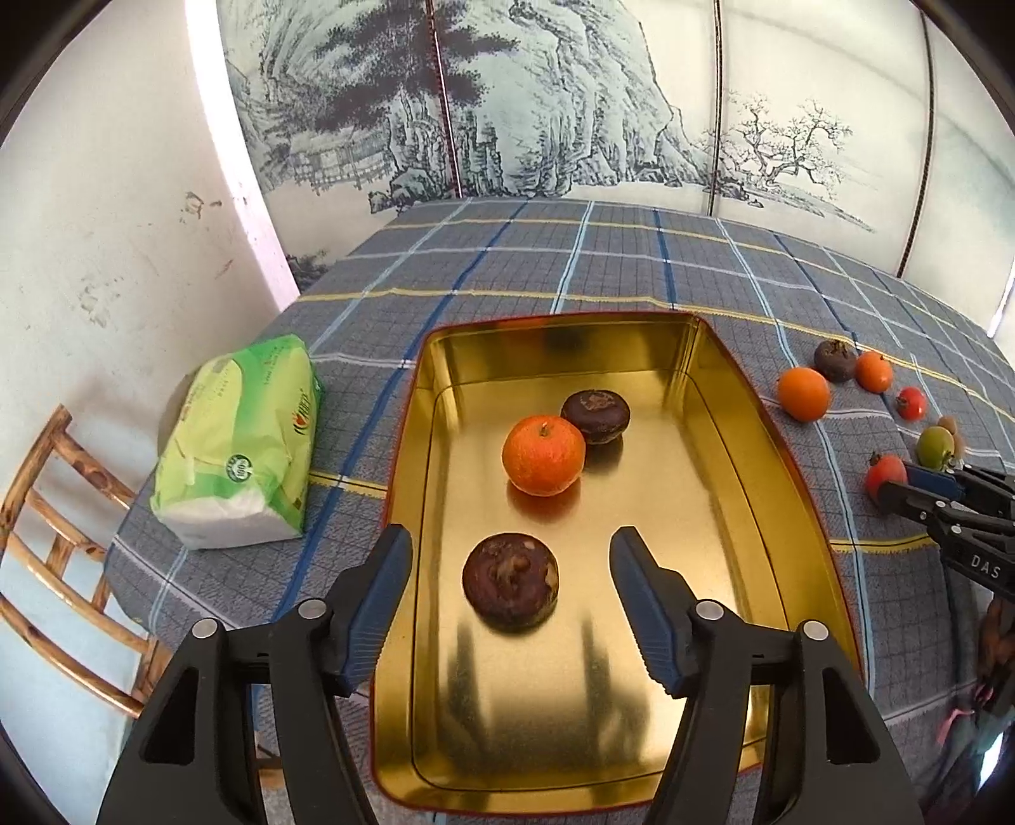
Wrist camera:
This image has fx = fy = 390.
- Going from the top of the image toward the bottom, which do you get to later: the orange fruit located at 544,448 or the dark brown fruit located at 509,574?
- the dark brown fruit
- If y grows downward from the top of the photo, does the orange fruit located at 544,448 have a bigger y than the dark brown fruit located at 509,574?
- no
